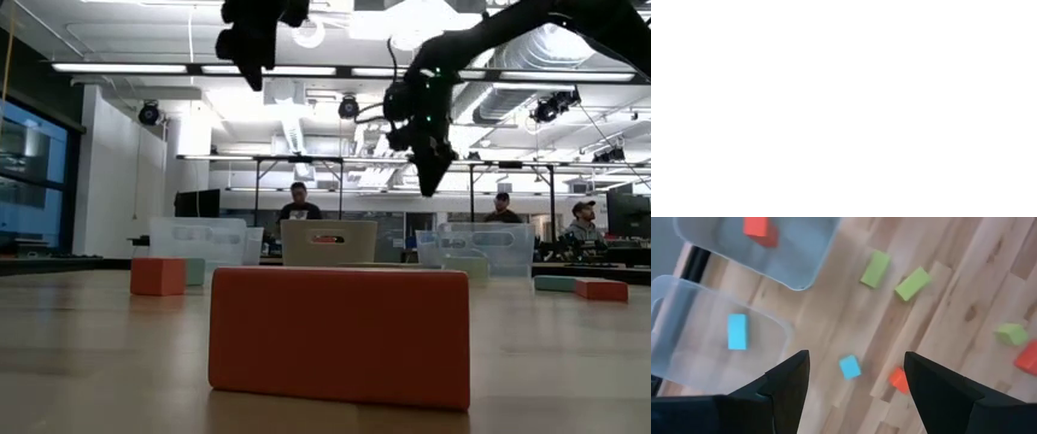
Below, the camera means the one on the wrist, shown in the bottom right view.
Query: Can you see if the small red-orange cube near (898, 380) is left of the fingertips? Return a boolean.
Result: false
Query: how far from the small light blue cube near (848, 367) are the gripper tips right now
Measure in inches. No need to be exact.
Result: 9 in
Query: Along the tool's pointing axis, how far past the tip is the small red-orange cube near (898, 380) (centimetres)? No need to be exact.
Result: 19 cm
